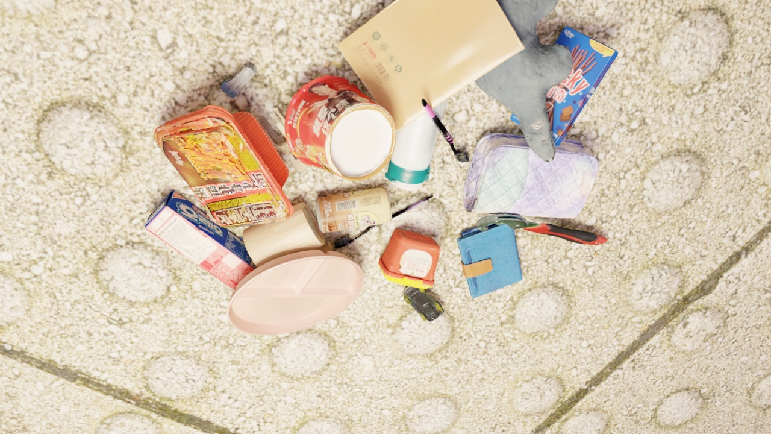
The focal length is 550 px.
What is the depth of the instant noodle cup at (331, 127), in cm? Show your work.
Opposite edges: (283, 127), (394, 127)
Actual span ≈ 15.5 cm
Span in pixels = 394 - 283 = 111 px
Distance = focal length · actual span / span in pixels = 550 · 15.5 / 111 = 76.8 cm
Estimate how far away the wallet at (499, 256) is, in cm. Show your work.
Opposite edges: (474, 227), (489, 292)
Actual span ≈ 11.9 cm
Span in pixels = √((489 - 474)² + (292 - 227)²) = 67 px
Distance = focal length · actual span / span in pixels = 550 · 11.9 / 67 = 97.7 cm
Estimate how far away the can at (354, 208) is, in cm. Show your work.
Opposite edges: (317, 215), (390, 205)
Actual span ≈ 11.8 cm
Span in pixels = √((390 - 317)² + (215 - 205)²) = 74 px
Distance = focal length · actual span / span in pixels = 550 · 11.8 / 74 = 87.7 cm
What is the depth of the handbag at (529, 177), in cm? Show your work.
Opposite edges: (468, 170), (595, 178)
Actual span ≈ 20.5 cm
Span in pixels = √((595 - 468)² + (178 - 170)²) = 127 px
Distance = focal length · actual span / span in pixels = 550 · 20.5 / 127 = 88.8 cm
